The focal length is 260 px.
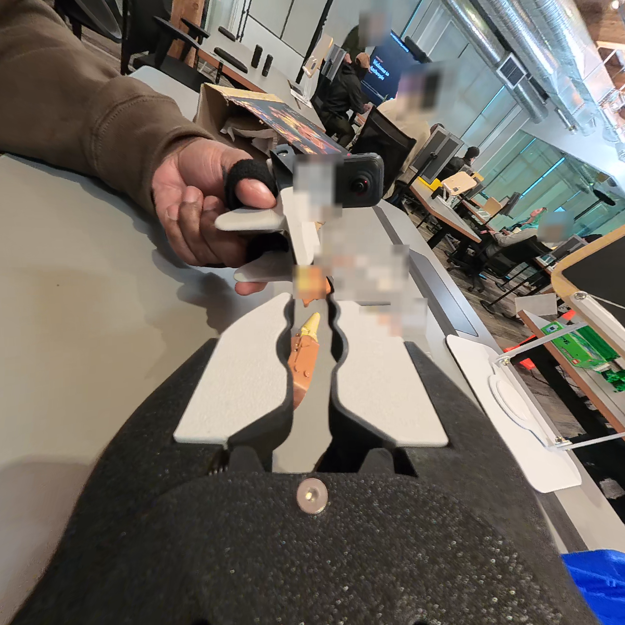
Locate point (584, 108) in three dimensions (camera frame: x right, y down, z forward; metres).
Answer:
(4.800, -3.603, 4.633)

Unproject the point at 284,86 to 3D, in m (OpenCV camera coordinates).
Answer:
(-0.200, -1.643, 1.903)

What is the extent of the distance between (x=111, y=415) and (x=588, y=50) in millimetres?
6445

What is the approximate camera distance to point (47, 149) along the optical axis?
0.236 meters

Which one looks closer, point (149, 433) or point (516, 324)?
point (149, 433)

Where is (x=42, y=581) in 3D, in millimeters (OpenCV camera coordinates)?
(-44, 44, 43)

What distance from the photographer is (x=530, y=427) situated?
1.246 ft

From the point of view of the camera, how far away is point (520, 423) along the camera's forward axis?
0.375m

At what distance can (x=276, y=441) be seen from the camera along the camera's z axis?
76mm

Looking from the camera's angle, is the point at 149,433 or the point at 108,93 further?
the point at 108,93

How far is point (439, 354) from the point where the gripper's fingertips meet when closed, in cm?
32.8

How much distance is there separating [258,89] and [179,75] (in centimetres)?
58.2

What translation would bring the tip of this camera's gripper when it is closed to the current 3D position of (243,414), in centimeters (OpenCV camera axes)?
(-1.8, 3.5, -7.6)

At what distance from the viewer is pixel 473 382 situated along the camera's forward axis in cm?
38.6

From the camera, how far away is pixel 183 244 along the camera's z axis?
21.5 centimetres

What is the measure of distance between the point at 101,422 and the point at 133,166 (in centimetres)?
22.3

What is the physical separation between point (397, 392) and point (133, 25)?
237.4cm

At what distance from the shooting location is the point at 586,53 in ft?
12.028

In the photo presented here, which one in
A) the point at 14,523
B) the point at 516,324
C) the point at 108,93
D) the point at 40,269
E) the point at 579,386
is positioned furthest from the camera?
the point at 516,324

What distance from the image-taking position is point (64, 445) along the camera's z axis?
0.447 feet

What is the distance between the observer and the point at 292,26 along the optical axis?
4602 mm

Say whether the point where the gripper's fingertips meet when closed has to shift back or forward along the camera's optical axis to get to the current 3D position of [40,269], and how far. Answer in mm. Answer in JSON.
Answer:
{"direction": "forward", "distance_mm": 40}

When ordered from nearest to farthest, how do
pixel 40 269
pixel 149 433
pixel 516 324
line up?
pixel 149 433 < pixel 40 269 < pixel 516 324

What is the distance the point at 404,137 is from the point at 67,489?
2312 millimetres

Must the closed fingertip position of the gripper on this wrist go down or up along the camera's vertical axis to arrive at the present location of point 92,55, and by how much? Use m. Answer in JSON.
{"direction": "up", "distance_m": 0.230}

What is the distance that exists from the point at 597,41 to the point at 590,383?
5.464 meters

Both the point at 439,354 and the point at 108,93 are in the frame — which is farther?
the point at 439,354
